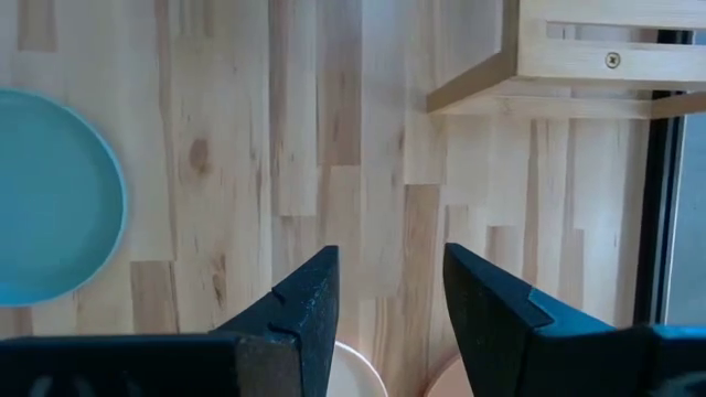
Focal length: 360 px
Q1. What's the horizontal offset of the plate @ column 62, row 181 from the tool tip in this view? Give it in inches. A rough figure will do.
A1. Left by 11 inches.

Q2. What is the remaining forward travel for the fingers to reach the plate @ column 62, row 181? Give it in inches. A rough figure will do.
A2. 8 inches.

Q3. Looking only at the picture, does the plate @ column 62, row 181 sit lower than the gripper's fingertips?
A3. No.

